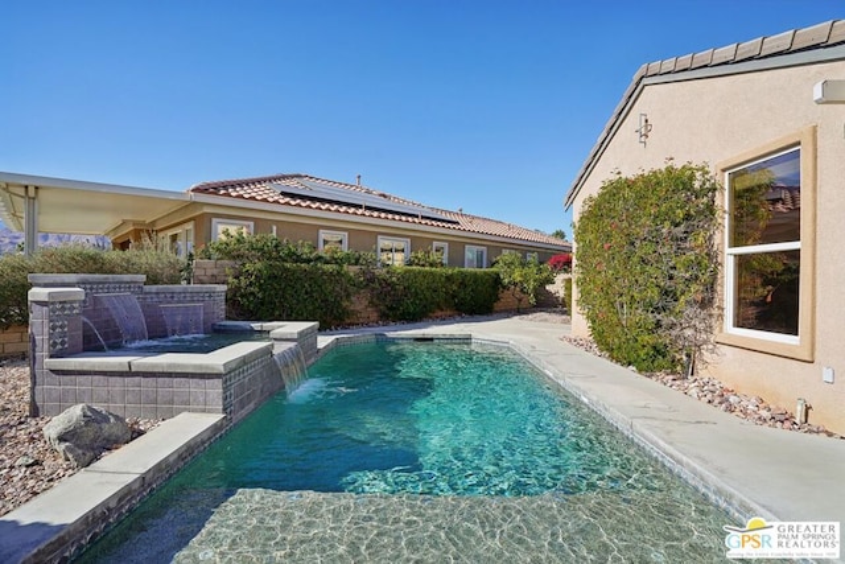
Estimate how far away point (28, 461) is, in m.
3.982
